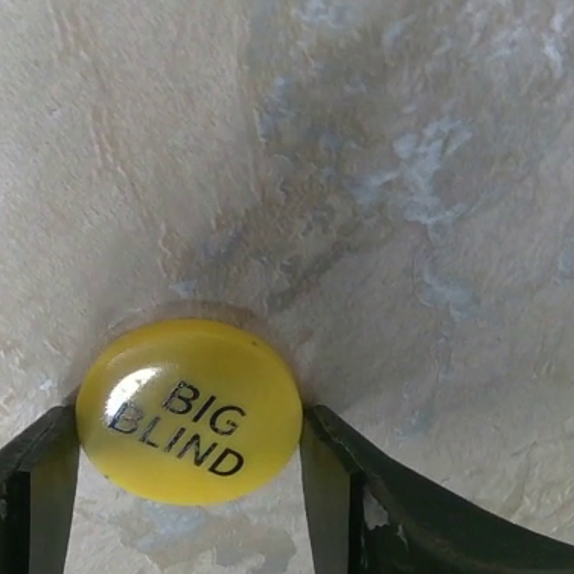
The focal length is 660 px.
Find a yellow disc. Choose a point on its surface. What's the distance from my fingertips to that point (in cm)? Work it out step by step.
Where the fingertips would meet: at (189, 419), depth ≈ 15.0 cm
Yellow disc: at (186, 398), depth ≈ 13.8 cm
Ahead = object depth - fingertip depth = 13.8 - 15.0 = -1.2 cm
Right of the fingertips ≈ 0.0 cm
Down from the fingertips ≈ -0.6 cm
Straight-line distance = sqrt(ahead^2 + right^2 + down^2) = sqrt((-1.2)^2 + 0.0^2 + (-0.6)^2) = 1.3 cm
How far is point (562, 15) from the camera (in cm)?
10.4
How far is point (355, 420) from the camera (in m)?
0.152
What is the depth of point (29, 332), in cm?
13.9
